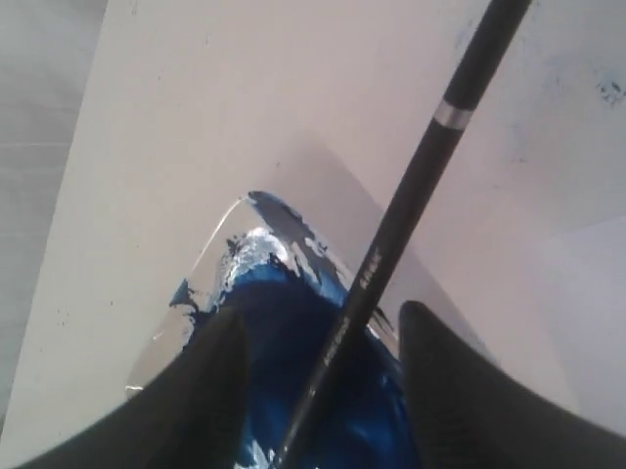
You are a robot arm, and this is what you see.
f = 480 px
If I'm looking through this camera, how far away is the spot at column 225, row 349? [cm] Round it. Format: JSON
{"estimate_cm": 10}
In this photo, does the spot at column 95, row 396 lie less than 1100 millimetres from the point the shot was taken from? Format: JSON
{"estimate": true}
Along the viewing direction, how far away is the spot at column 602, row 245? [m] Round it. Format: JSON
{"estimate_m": 0.14}
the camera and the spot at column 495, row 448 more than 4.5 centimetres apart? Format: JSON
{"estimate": true}
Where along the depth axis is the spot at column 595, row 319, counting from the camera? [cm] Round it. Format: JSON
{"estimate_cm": 14}
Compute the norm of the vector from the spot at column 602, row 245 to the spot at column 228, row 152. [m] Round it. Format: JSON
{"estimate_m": 0.19}
